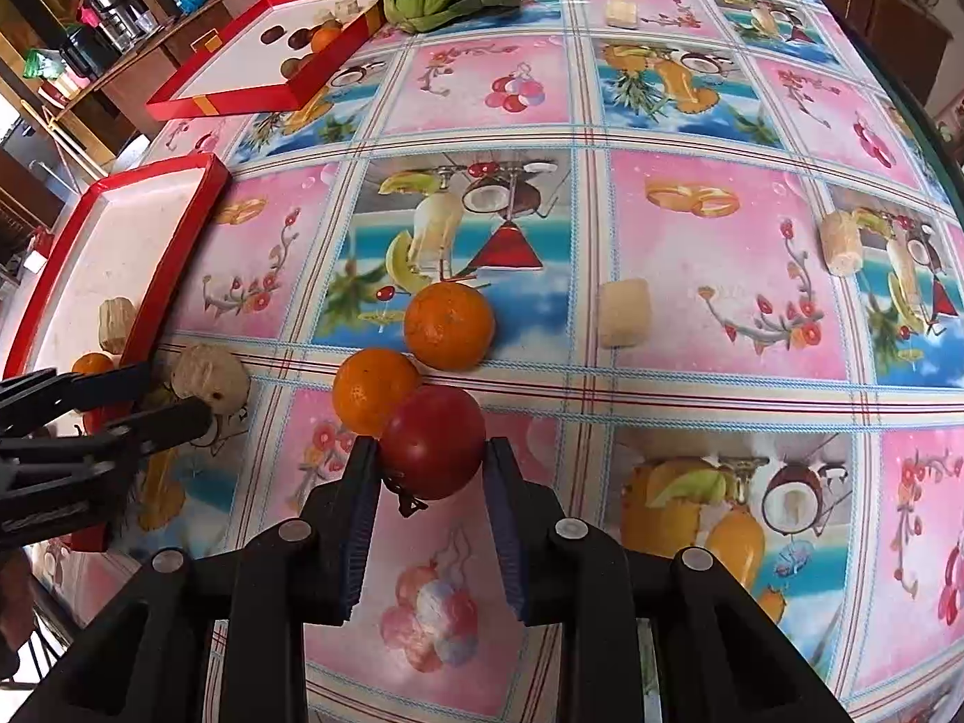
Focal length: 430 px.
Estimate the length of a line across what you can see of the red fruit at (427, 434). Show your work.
True size ≈ 3.1 cm
Opposite edges: (408, 393), (454, 493)
Apparent size = sqrt((454 - 408)^2 + (493 - 393)^2) = 110 px
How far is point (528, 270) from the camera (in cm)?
19.3
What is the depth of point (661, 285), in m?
0.172
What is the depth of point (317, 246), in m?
0.238
